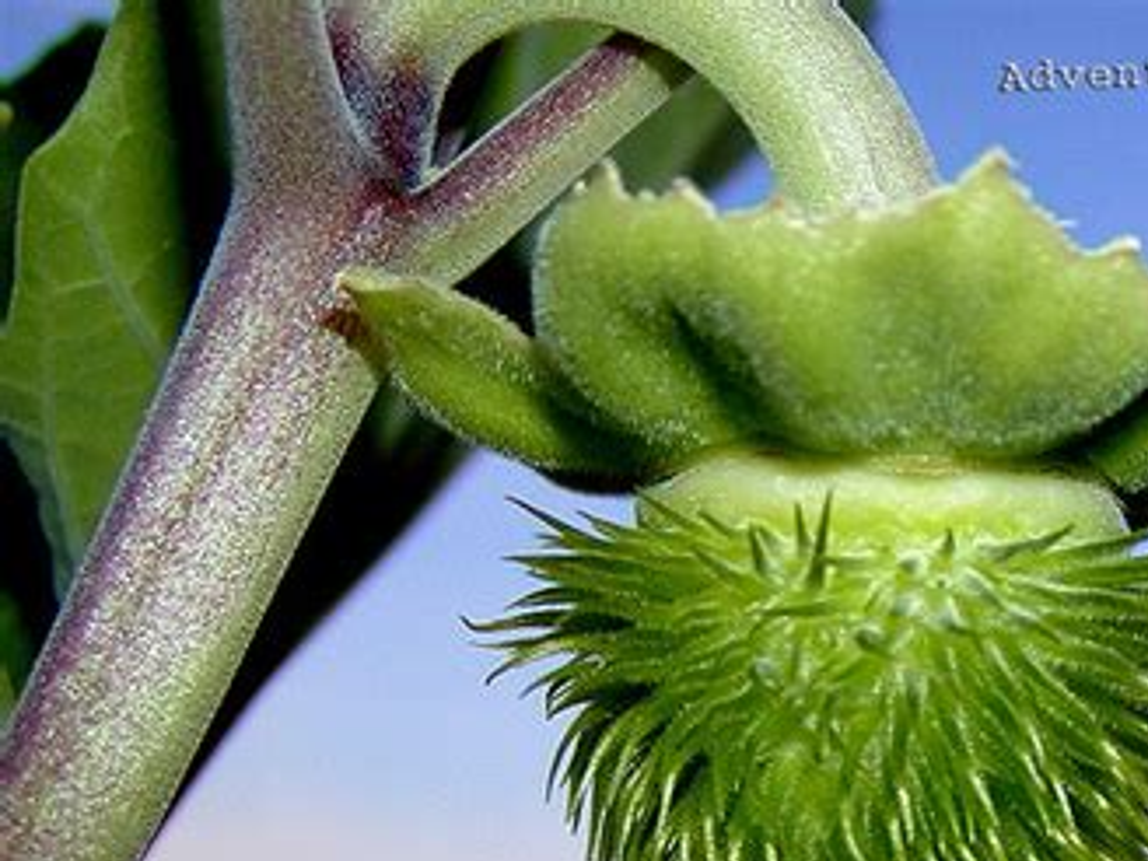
- In this picture, how far from the camera is the green sepal at <859, 323> in mm?
- The green sepal at <859, 323> has a depth from the camera of 200 millimeters.
- Give me the direct distance from the green sepal at <859, 323> to the spiny seed pod at <894, 610>. (in mm)
- Between the green sepal at <859, 323> and the spiny seed pod at <894, 610>, the distance is 15 millimeters.
- distance camera the spiny seed pod at <894, 610>
(in mm)
- From the lens, the spiny seed pod at <894, 610> is about 204 millimeters away.
- Is the separation between the spot at <705, 505> and the camera under 98 millimeters? Write 1 for yes and 0 for no.
- 0
- is the hairy stem at <537, 155> further away than 500 millimeters from cam
Write 1 for yes and 0 for no.
- 0
- What's the depth to the spot at <904, 169> in mm?
- The picture puts the spot at <904, 169> at a depth of 206 millimeters.
- At what distance from the camera does the spot at <890, 323> appear in mm?
- The spot at <890, 323> sits 200 millimeters from the camera.
- How far is the spot at <705, 358> from where the picture was taken in mm?
- Looking through the camera, the spot at <705, 358> is about 205 millimeters away.
